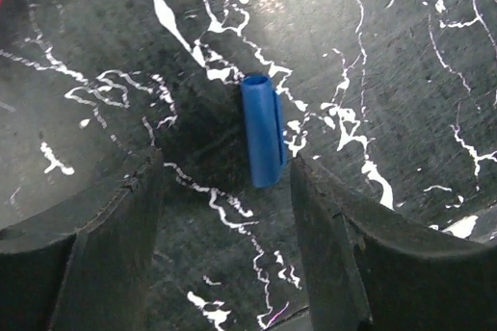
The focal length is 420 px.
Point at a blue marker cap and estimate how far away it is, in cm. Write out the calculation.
Location: (260, 96)
Edge pixels: (258, 75), (271, 185)
Size in pixels = √((271 − 258)² + (185 − 75)²) = 111 px
Physical size ≈ 4.2 cm
Distance from the camera = focal length × physical size / size in pixels = 420 × 4.2 / 111 = 15.9 cm
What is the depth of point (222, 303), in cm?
19.5
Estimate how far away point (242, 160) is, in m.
0.165
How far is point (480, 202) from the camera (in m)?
0.193
